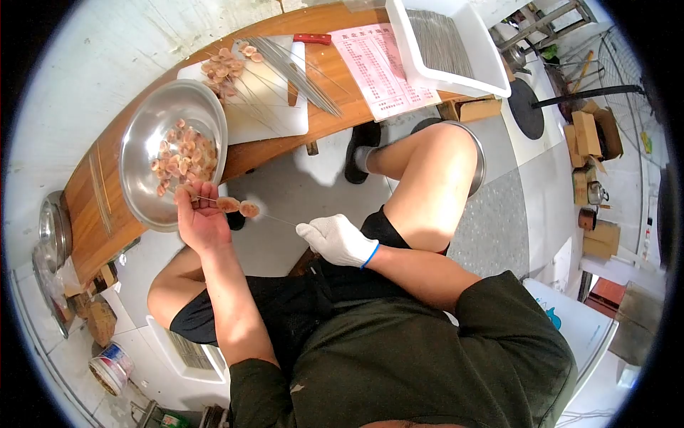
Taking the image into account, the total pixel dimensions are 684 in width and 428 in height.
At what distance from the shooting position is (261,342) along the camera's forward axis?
299 millimetres

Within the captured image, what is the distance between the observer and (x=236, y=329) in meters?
0.278

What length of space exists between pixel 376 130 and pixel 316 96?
354 mm

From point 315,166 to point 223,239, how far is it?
522 millimetres

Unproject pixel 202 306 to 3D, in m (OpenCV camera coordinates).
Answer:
(-0.279, 0.175, 0.350)

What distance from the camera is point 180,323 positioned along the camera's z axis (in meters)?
0.311

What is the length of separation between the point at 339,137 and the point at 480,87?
1.708ft

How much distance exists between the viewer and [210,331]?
33.8cm

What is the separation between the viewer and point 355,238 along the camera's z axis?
37.7cm

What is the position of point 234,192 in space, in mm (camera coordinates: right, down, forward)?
(-410, -99, 765)

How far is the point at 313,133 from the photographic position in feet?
1.523

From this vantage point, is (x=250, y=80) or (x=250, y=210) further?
(x=250, y=80)

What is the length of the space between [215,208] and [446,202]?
15.40 inches

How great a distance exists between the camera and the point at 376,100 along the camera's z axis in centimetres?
47.2

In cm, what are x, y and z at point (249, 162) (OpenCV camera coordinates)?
(-21.4, -13.0, 46.5)

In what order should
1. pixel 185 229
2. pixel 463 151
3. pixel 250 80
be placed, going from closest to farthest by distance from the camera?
pixel 185 229, pixel 463 151, pixel 250 80

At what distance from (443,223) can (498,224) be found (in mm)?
819

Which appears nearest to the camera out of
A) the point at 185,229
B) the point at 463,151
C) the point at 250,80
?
the point at 185,229

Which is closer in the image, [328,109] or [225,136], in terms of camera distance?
[225,136]

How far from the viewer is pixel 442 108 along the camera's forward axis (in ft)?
2.520

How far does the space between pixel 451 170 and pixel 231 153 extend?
1.537ft

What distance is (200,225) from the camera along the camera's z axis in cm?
26.9

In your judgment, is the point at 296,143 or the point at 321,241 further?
the point at 296,143
